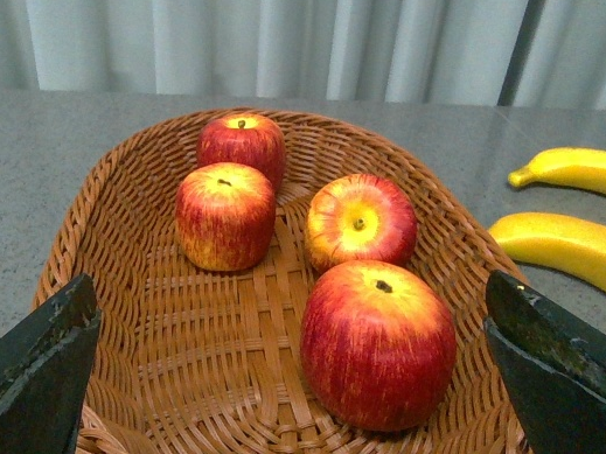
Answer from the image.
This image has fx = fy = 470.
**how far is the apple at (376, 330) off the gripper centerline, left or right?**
Right 1.8 inches

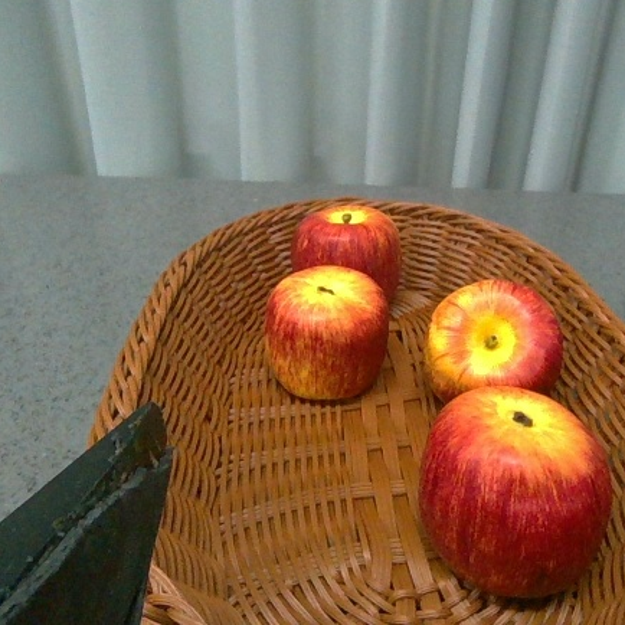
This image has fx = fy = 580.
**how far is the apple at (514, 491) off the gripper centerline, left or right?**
Right 1.9 inches

